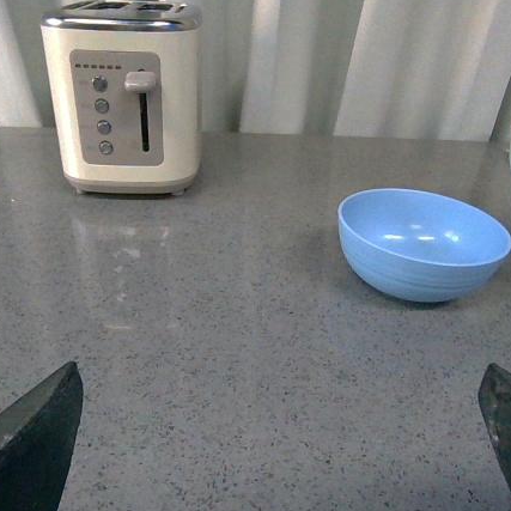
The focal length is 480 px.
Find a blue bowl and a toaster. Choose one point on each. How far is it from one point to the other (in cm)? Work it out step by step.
Blue bowl: pixel (419, 245), depth ≈ 44.0 cm
Toaster: pixel (121, 58), depth ≈ 44.4 cm
Offset in the image plane ≈ 32.8 cm
Depth offset = 44.4 - 44.0 = 0.4 cm
Distance = √(offset in the image plane² + depth offset²) = √(32.8² + 0.4²) = 32.8 cm
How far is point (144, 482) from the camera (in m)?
0.24
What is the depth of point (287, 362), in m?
0.32
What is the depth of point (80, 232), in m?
0.47
